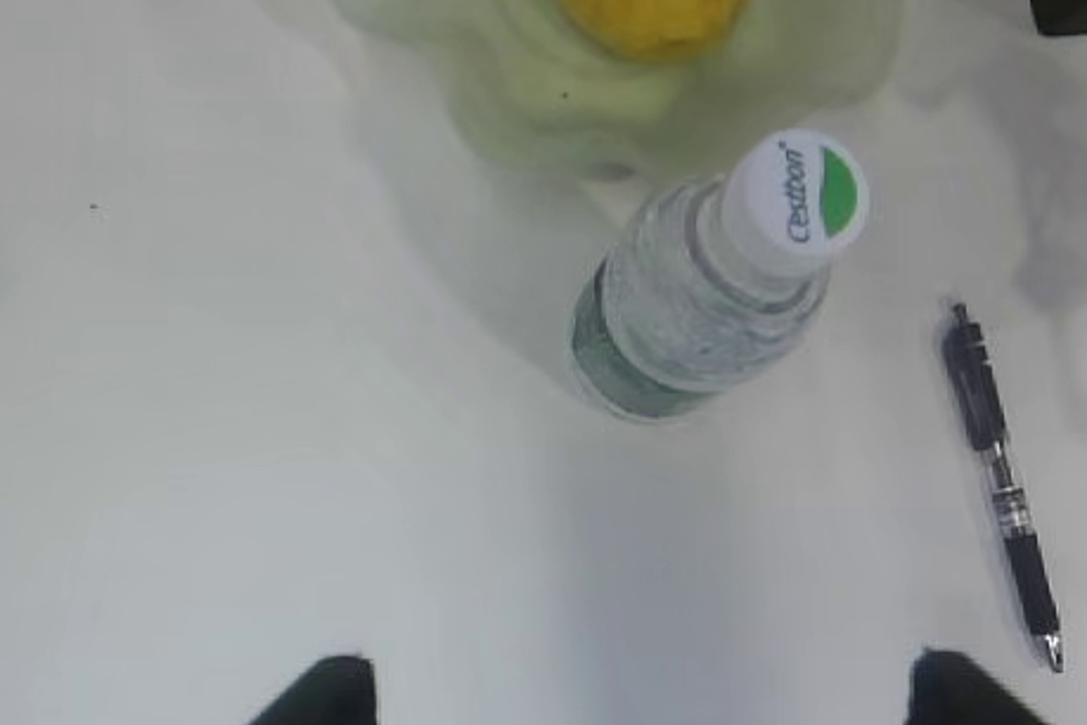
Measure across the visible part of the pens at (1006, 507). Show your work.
Real size ≈ 14.8 cm
Endpoints: (952, 306), (1052, 672)
Size in the image = √((1052 − 952)² + (672 − 306)²) = 379 px
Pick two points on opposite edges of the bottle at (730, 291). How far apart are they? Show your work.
Real size ≈ 5.6 cm
Endpoints: (677, 188), (768, 362)
Size in the image = √((768 − 677)² + (362 − 188)²) = 196 px
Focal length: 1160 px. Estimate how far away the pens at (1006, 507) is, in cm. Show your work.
Depth = focal length × real size / size in the image = 1160 × 14.8 / 379 = 45.3 cm
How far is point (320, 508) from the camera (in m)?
0.407
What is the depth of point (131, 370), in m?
0.400
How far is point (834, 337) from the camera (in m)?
0.455
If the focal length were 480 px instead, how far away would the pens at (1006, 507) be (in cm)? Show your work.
Depth = focal length × real size / size in the image = 480 × 14.8 / 379 = 18.7 cm
